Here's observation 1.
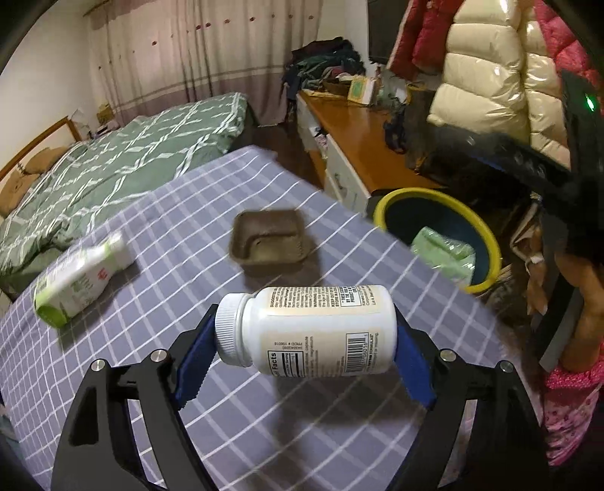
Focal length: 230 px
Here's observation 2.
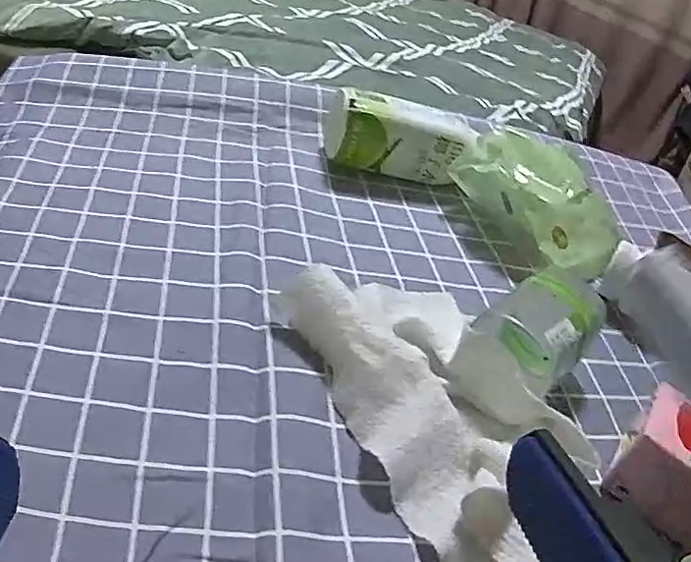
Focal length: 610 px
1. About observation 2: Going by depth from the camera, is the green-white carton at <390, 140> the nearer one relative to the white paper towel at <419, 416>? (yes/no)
no
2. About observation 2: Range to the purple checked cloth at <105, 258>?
301 millimetres
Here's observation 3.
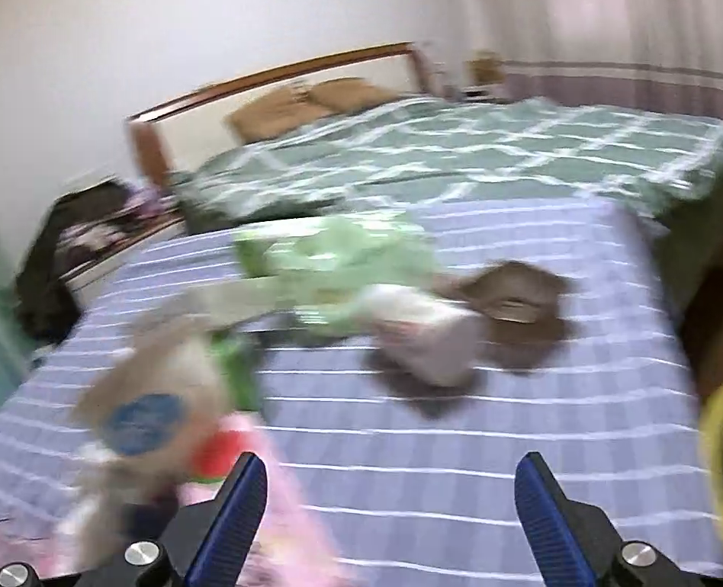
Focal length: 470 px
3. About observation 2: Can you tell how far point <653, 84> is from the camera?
2641 millimetres
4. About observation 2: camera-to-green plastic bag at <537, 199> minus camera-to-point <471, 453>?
142 millimetres
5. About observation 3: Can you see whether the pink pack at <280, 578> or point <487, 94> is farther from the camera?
point <487, 94>
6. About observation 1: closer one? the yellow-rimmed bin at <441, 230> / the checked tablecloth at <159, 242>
the checked tablecloth
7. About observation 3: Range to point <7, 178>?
1805 millimetres
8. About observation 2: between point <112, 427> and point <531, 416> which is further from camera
point <531, 416>
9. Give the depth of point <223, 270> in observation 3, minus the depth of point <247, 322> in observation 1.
442 millimetres
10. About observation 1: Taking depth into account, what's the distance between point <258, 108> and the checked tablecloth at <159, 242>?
2720 millimetres
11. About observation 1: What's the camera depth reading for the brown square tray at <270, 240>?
241 millimetres
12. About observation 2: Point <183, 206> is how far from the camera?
356 millimetres
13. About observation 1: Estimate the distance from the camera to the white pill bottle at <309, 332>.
92 millimetres
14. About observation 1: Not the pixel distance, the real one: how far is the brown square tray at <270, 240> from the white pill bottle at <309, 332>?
159 millimetres
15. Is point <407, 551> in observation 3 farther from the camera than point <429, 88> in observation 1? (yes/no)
no
